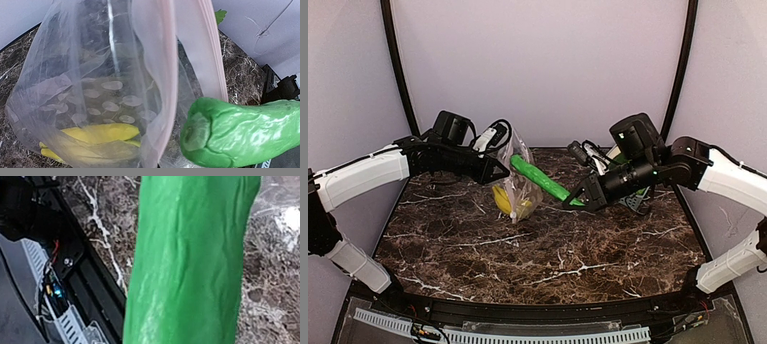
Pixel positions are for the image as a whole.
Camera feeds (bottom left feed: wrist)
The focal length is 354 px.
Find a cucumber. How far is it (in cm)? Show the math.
Position in the image: (195, 268)
Edge pixels: (136, 247), (242, 264)
Size in the image = √((242 - 136)² + (264 - 247)²) = 107 px
Real size ≈ 2.5 cm
Depth = focal length × real size / size in the image = 354 × 2.5 / 107 = 8.3 cm
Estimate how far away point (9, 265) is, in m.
0.661
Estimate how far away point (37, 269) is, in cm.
59.9
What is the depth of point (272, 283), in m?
0.356
